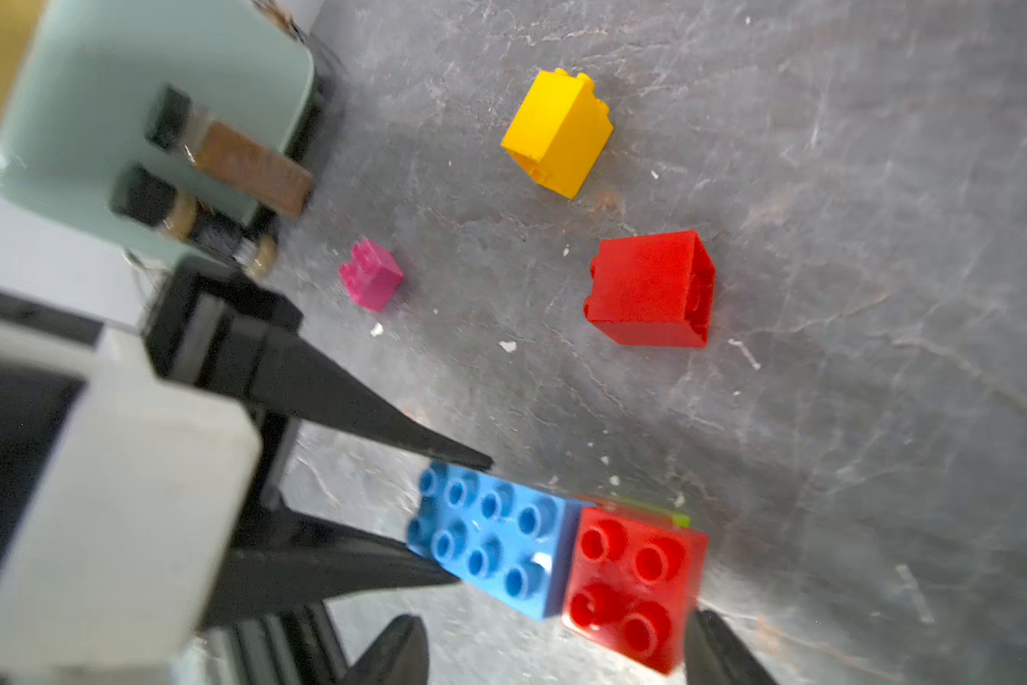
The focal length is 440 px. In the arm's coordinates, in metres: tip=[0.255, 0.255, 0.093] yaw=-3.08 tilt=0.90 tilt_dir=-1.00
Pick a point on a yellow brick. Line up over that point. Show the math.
Yellow brick: at (560, 128)
Where the gripper would land: (607, 615)
Error right in the image ~ -0.030 m
Error up in the image ~ 0.184 m
Image right, in the arm's axes = (cos(yaw), sin(yaw)) = (cos(-3.08), sin(-3.08)) = (-0.998, -0.062)
Image up, in the arm's axes = (-sin(yaw), cos(yaw)) = (0.062, -0.998)
Move = error right * image right + error up * image up = -0.030 * (-0.998, -0.062) + 0.184 * (0.062, -0.998) = (0.041, -0.182) m
Goal = tip + move = (0.255, 0.255) + (0.041, -0.182) = (0.296, 0.073) m
Length of the move = sqrt(0.041**2 + (-0.182)**2) = 0.187 m
Lined up already (within 0.02 m)? 0.187 >= 0.02, so no
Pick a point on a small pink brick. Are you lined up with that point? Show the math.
Small pink brick: at (371, 274)
Where the gripper would land: (607, 615)
Error right in the image ~ -0.178 m
Error up in the image ~ 0.163 m
Image right, in the arm's axes = (cos(yaw), sin(yaw)) = (cos(-3.08), sin(-3.08)) = (-0.998, -0.062)
Image up, in the arm's axes = (-sin(yaw), cos(yaw)) = (0.062, -0.998)
Move = error right * image right + error up * image up = -0.178 * (-0.998, -0.062) + 0.163 * (0.062, -0.998) = (0.188, -0.152) m
Goal = tip + move = (0.255, 0.255) + (0.188, -0.152) = (0.443, 0.103) m
Length of the move = sqrt(0.188**2 + (-0.152)**2) = 0.242 m
Lined up (within 0.02 m)? 0.242 >= 0.02, so no
